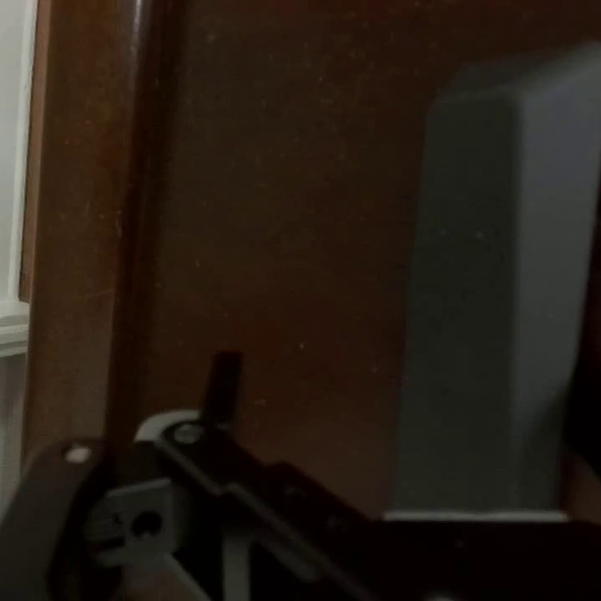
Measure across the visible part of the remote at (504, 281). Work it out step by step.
Actual size ≈ 4.2 cm
Edges: (410, 270), (586, 291)
Apparent size = sqrt((586 - 410)^2 + (291 - 270)^2) = 177 px
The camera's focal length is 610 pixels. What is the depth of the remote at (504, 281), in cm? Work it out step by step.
Distance = focal length * actual size / apparent size = 610 * 4.2 / 177 = 14.5 cm
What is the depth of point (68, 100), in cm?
23.5
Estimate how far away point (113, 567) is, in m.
0.113
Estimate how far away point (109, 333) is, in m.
0.257
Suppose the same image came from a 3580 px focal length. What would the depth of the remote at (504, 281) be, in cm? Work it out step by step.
Distance = focal length * actual size / apparent size = 3580 * 4.2 / 177 = 84.9 cm
